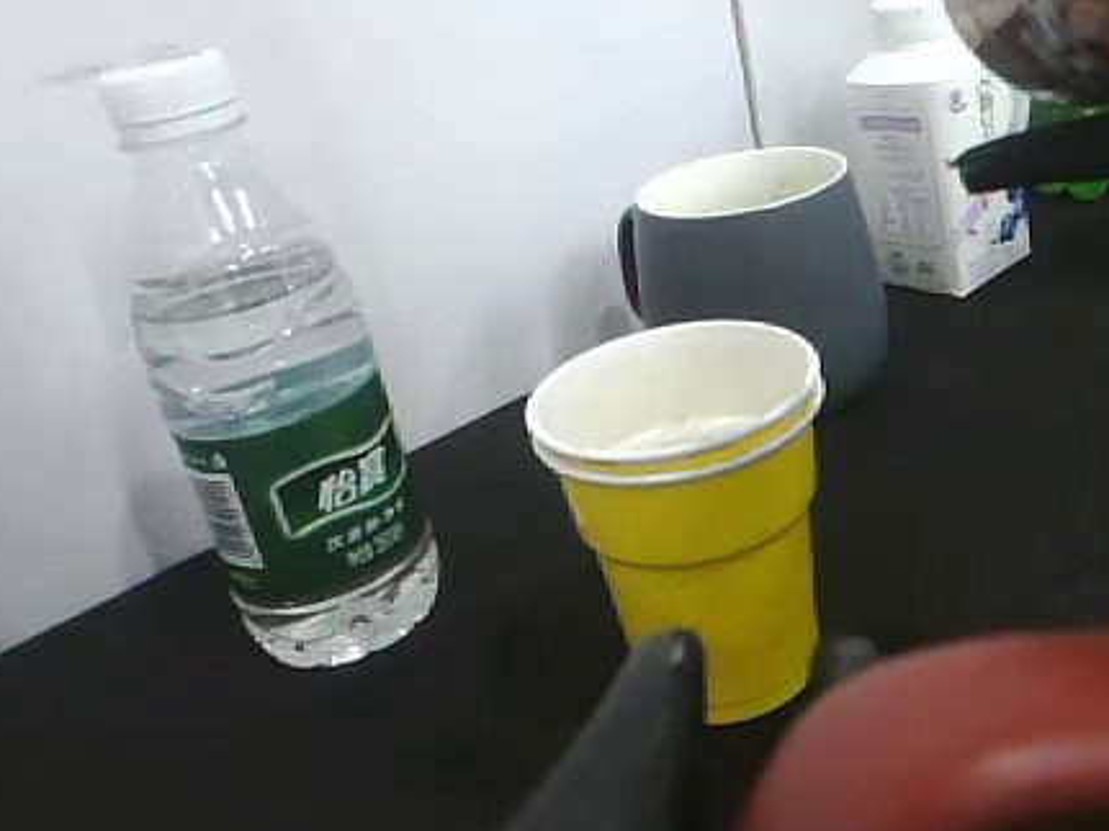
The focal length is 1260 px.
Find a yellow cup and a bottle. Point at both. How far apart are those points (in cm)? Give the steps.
Yellow cup: at (719, 487), depth ≈ 28.4 cm
Bottle: at (256, 353), depth ≈ 33.6 cm
Difference across the image ≈ 12.7 cm
Depth difference = 33.6 − 28.4 = 5.2 cm
Distance = √(difference across the image² + depth difference²) = √(12.7² + 5.2²) = 13.7 cm
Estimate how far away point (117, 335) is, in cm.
41.6
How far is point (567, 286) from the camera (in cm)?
53.4
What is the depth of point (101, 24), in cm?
39.7
